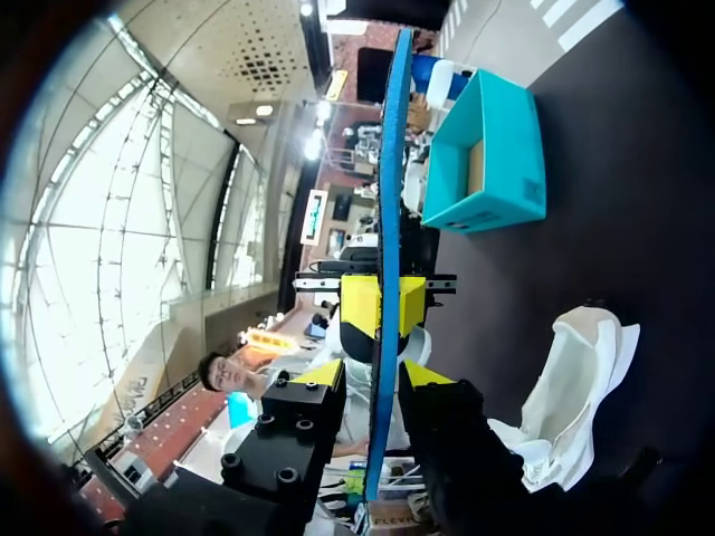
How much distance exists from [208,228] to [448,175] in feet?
19.558

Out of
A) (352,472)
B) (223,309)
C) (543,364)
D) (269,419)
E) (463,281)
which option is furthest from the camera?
(223,309)

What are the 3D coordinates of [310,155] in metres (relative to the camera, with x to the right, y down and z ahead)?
(-1.836, -3.463, 6.052)

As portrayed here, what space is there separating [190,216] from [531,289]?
587.6 cm

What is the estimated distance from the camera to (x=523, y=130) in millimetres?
308

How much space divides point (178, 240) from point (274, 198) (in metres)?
3.258

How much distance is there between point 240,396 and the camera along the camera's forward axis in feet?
4.122

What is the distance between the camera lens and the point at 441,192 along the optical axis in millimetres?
667

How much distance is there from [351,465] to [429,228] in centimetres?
224.2

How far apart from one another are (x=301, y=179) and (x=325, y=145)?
1325mm

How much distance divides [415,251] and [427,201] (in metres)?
1.101

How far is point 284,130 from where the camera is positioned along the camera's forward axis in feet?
17.342

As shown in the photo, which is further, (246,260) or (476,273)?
(246,260)

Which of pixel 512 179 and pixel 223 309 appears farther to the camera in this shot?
pixel 223 309

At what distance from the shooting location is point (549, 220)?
1.035 feet

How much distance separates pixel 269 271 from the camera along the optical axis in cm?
711.9

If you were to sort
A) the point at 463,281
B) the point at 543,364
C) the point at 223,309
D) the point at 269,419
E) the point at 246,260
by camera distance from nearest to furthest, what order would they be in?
the point at 269,419
the point at 543,364
the point at 463,281
the point at 223,309
the point at 246,260

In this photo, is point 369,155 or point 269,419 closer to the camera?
point 269,419

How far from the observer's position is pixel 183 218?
3.806 metres

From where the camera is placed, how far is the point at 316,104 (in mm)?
5010

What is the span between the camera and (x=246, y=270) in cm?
626.9

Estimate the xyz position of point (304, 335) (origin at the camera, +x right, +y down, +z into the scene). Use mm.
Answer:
(-1655, 1464, 5372)

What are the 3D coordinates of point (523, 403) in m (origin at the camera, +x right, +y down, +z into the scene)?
(0.257, 0.220, 0.297)
